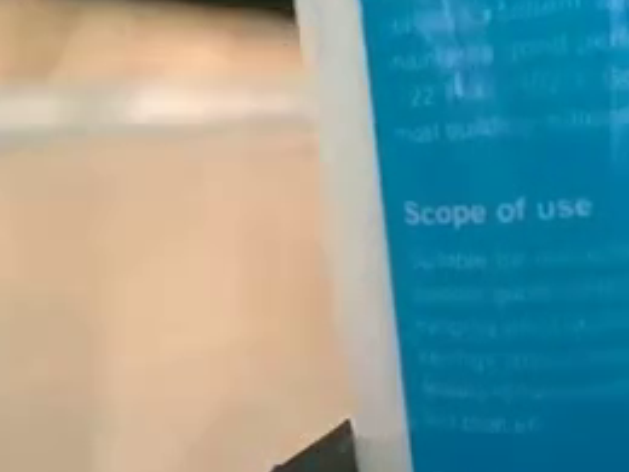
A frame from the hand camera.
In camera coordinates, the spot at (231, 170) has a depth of thirty-four centimetres.
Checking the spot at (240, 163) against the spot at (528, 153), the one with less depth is the spot at (528, 153).
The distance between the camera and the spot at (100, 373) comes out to twenty-six centimetres.
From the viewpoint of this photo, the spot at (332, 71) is eight centimetres away.
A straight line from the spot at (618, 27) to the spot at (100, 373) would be twenty-two centimetres long.
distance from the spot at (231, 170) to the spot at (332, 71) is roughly twenty-seven centimetres
